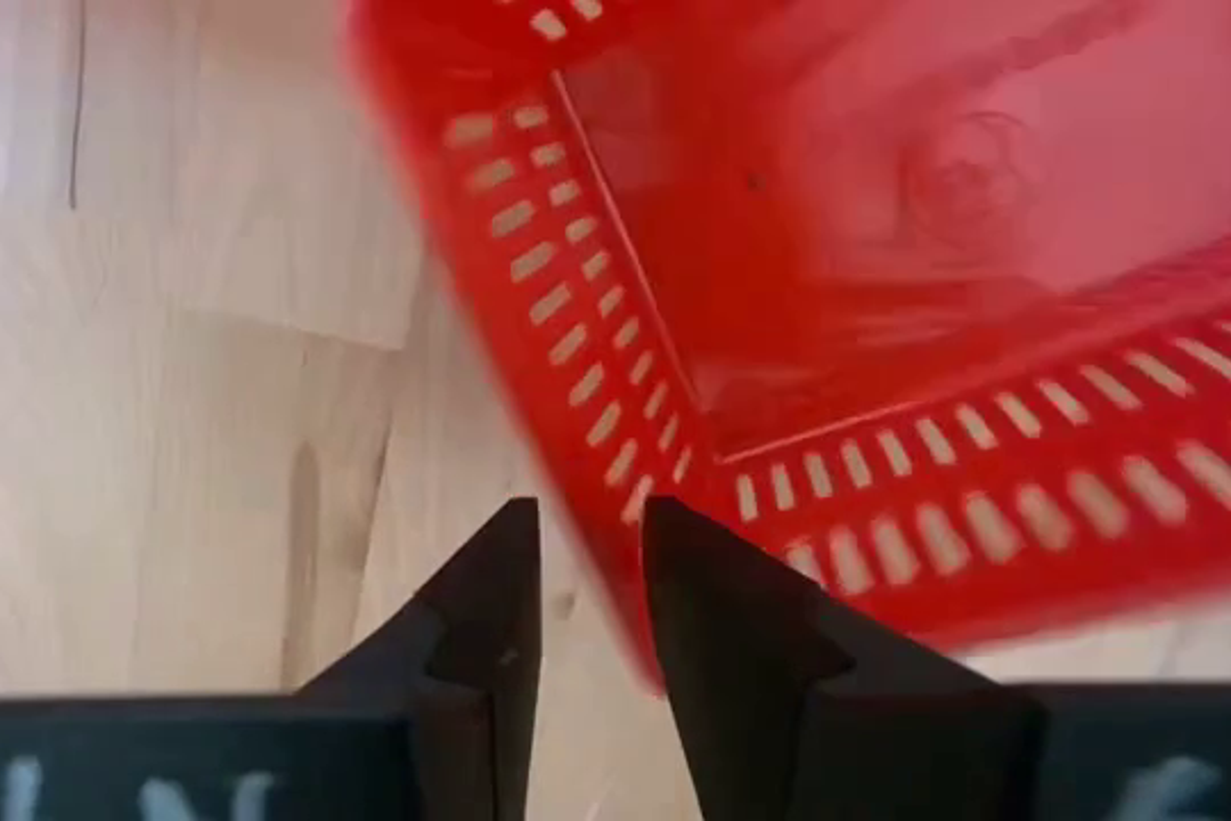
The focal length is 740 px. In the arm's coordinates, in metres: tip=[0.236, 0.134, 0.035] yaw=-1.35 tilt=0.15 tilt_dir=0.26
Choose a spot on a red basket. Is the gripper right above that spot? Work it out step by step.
Red basket: at (844, 231)
Where the gripper would land: (580, 452)
Offset right in the picture ≈ 0.051 m
Offset up in the picture ≈ 0.045 m
Picture right, in the arm's axes = (cos(yaw), sin(yaw)) = (cos(-1.35), sin(-1.35)) = (0.219, -0.976)
Picture up, in the arm's axes = (-sin(yaw), cos(yaw)) = (0.976, 0.219)
Move = offset right × picture right + offset up × picture up = 0.051 × (0.219, -0.976) + 0.045 × (0.976, 0.219) = (0.055, -0.040) m
Target = tip + move = (0.236, 0.134) + (0.055, -0.040) = (0.291, 0.094) m
Length of the move = √(0.055² + (-0.040)²) = 0.068 m
Lined up (within 0.02 m)? 0.068 ≥ 0.02, so no
